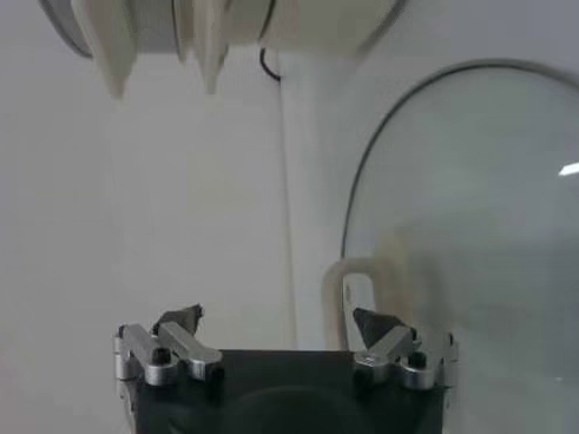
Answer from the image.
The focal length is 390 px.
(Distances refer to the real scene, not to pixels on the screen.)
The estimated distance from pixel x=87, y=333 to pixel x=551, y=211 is 21.0in.
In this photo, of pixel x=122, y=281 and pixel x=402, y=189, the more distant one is pixel x=122, y=281.
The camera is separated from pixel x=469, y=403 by 8.3in.
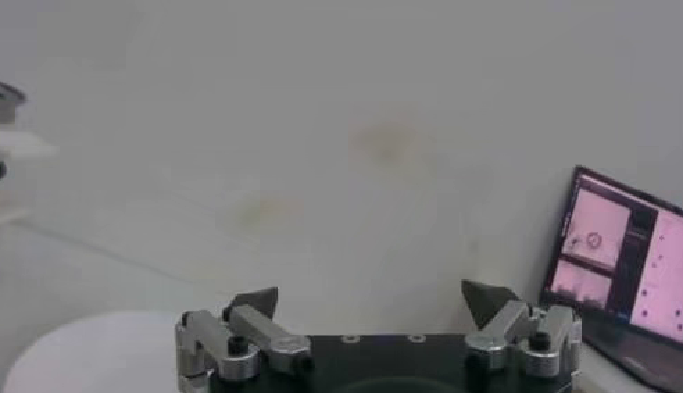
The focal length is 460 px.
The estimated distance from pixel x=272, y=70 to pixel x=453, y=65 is 11.6in.
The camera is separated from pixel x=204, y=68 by 28.2in.
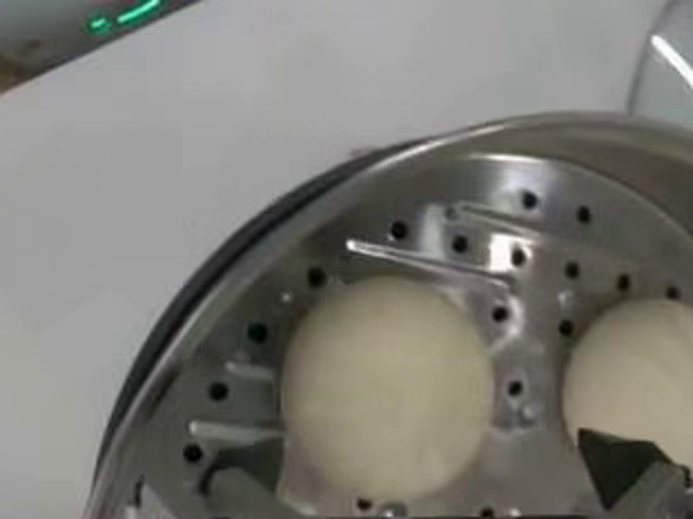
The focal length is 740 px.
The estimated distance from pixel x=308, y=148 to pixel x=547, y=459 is 8.5in.
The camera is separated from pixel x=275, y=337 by 10.2in.
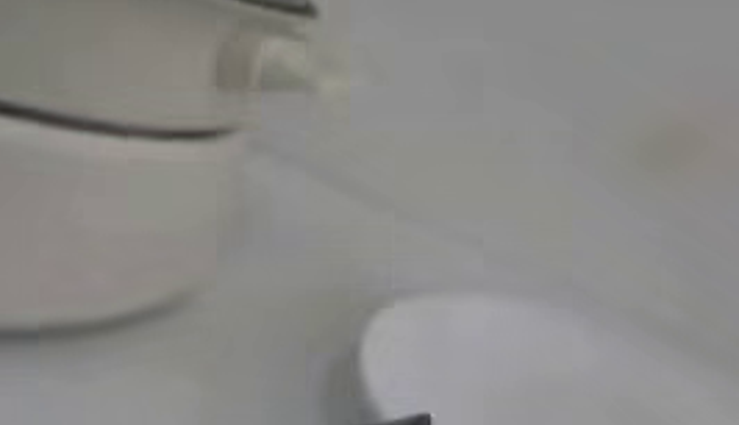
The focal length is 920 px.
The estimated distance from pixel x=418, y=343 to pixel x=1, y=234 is 7.8in.
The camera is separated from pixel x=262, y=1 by 15.1in.
